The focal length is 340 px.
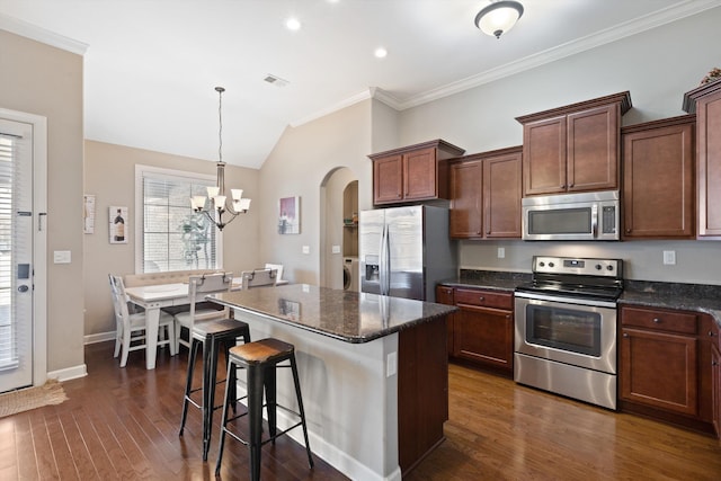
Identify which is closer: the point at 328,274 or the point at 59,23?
the point at 59,23

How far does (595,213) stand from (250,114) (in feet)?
15.6

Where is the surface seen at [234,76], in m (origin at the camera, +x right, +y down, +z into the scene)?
(-1.55, -2.03, 4.20)

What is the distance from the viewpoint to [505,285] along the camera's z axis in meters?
3.51

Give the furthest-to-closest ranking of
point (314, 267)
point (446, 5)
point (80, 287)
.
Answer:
1. point (314, 267)
2. point (80, 287)
3. point (446, 5)

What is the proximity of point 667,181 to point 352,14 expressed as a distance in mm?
2997

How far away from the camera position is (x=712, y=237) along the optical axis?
92.9 inches

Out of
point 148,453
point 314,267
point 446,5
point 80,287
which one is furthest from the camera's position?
point 314,267

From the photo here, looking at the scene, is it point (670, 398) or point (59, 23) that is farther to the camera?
point (59, 23)

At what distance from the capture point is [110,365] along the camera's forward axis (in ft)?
12.4

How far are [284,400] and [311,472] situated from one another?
0.58 metres

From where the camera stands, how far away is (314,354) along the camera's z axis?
7.31 feet

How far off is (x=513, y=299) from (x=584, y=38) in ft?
8.76

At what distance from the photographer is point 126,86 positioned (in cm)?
429

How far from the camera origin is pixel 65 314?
3.40 meters

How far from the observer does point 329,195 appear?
20.3 feet

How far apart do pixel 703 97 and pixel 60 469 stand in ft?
16.1

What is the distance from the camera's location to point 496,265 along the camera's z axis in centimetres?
399

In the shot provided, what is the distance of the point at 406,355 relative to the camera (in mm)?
2008

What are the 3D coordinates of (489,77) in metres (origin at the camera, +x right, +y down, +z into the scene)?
(1.54, -1.95, 4.05)

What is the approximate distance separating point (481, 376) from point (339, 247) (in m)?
2.83

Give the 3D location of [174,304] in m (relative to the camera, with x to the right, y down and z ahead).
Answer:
(-2.12, 0.73, 3.86)

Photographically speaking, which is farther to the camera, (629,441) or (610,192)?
(610,192)
